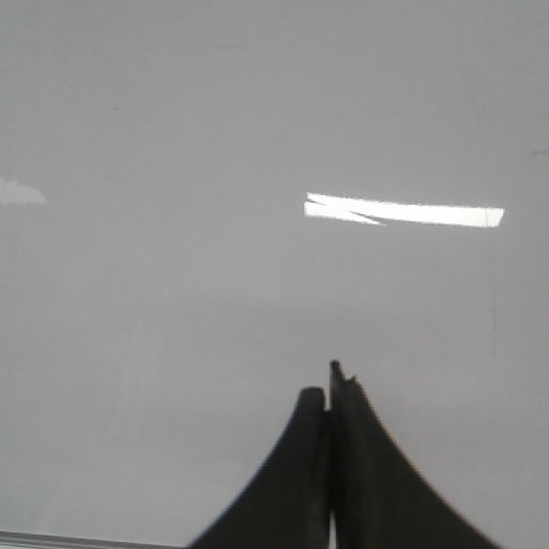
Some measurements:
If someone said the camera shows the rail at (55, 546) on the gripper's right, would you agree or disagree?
Disagree

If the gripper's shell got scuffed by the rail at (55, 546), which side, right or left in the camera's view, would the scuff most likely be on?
Left

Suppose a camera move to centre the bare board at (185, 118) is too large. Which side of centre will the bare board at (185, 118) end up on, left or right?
Right

